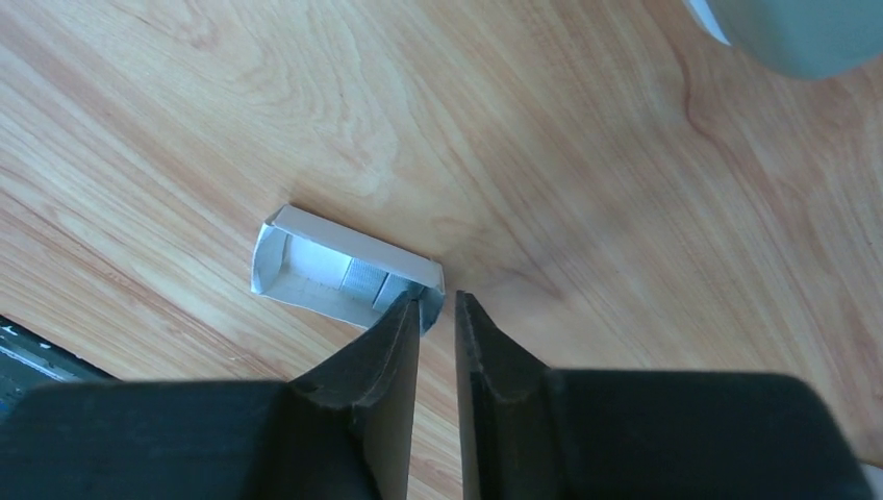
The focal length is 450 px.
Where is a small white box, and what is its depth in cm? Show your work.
Pixel: (326, 270)
Edges: (257, 244), (441, 305)
Apparent size = sqrt((441 - 257)^2 + (305 - 244)^2) = 194 px
Real size: about 6.2 cm
Distance = focal length * real size / apparent size = 450 * 6.2 / 194 = 14.4 cm
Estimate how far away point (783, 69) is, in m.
0.075
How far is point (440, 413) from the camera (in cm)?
20.1
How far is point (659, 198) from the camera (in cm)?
12.9
